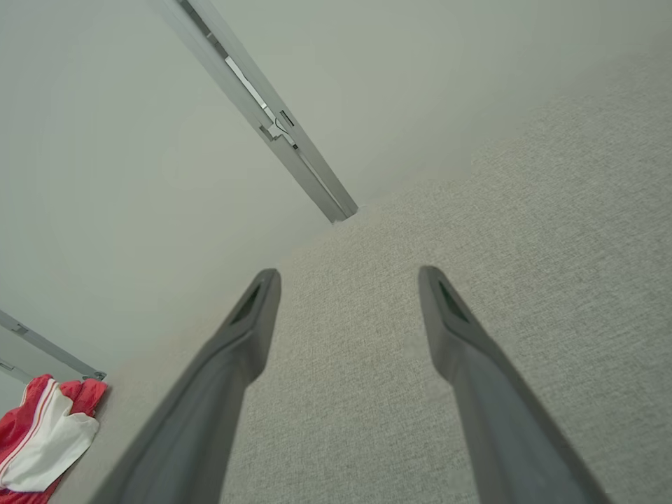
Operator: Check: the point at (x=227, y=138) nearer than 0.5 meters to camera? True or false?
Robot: false
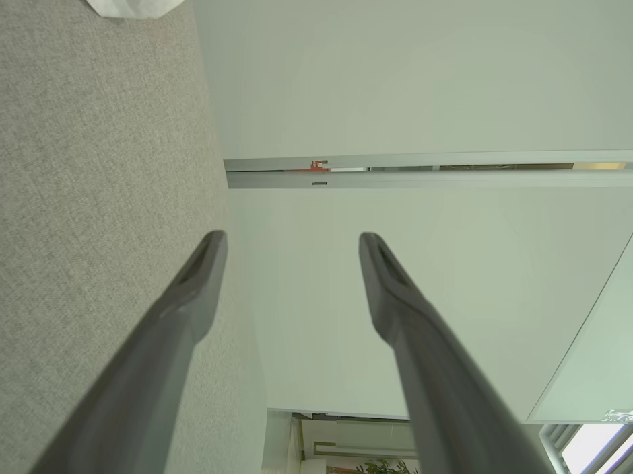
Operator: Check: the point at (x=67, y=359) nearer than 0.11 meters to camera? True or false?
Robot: false
